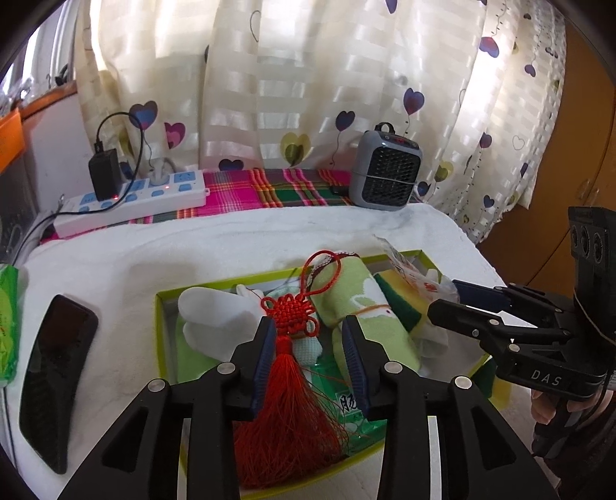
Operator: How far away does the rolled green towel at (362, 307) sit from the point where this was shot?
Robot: ~15.7 cm
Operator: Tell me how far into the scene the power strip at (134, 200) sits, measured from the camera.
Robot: ~24.8 cm
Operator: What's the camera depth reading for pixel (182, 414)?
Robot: ~6.1 cm
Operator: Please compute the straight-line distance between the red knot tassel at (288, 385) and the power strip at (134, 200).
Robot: ~29.7 cm
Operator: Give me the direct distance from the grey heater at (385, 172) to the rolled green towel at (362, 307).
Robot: ~26.4 cm
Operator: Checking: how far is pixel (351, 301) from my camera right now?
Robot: ~16.0 cm
